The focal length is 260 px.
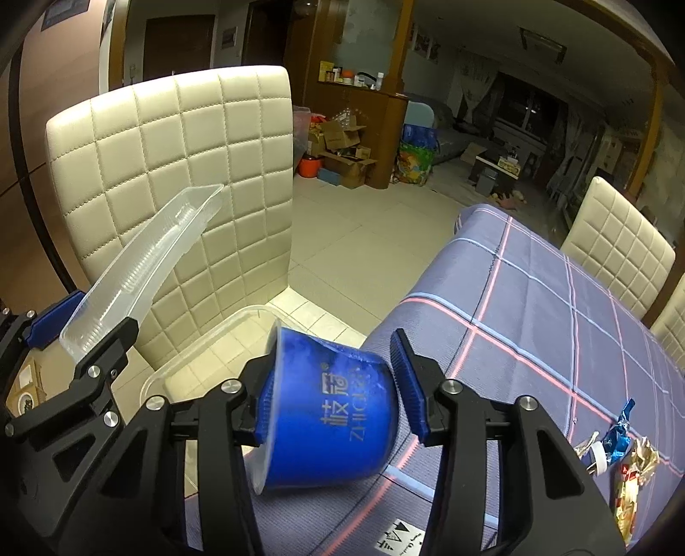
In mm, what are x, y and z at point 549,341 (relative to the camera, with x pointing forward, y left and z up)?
(241, -254, -81)

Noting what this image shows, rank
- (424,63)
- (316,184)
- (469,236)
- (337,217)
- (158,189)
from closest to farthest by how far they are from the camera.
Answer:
(158,189)
(469,236)
(337,217)
(316,184)
(424,63)

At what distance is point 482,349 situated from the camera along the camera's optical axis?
0.737 feet

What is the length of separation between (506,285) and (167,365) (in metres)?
0.478

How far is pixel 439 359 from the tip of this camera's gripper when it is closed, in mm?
124

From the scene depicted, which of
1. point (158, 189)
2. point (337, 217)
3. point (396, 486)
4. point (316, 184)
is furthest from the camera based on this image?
point (316, 184)

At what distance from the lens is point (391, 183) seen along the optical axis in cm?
242.4

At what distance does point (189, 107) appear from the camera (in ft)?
0.849

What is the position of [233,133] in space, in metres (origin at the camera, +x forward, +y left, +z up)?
(0.330, 0.162, 0.211)

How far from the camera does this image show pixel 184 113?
0.258 metres

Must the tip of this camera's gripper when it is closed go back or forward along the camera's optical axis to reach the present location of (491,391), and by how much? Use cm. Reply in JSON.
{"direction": "forward", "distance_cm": 6.2}

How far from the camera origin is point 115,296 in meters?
0.136

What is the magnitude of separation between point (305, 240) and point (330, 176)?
90.0 centimetres

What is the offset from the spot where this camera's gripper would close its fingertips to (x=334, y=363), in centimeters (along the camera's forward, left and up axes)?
(-3.3, 0.4, 0.3)

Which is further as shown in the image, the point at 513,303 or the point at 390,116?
the point at 390,116

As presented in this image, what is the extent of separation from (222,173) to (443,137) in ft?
12.586

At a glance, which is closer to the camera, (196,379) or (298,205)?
(196,379)

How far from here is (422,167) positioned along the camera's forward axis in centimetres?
239.1

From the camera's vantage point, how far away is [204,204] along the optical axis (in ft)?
0.558

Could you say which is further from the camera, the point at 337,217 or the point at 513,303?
the point at 337,217

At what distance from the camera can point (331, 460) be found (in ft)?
0.256

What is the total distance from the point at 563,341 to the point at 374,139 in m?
2.159

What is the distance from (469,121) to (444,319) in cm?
603.4

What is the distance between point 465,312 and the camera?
0.848 ft

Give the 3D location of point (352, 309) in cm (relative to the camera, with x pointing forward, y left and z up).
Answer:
(125.6, -4.9, -16.3)

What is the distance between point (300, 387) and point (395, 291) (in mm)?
1328

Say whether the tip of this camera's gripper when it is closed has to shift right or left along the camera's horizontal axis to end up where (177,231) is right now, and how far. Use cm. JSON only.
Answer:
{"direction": "left", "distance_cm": 13.7}
